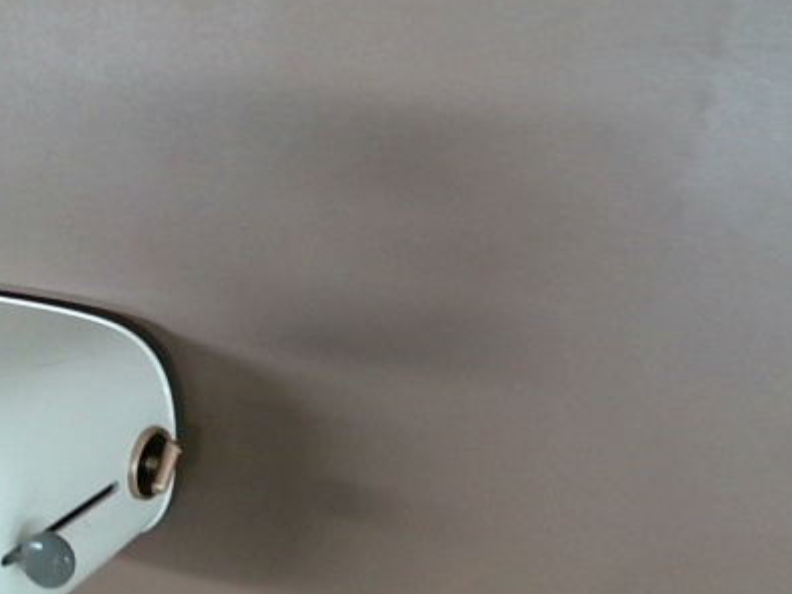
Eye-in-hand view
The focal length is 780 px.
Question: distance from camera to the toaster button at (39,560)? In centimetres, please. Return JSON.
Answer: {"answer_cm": 31.8}

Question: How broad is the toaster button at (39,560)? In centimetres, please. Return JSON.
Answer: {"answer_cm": 2.5}

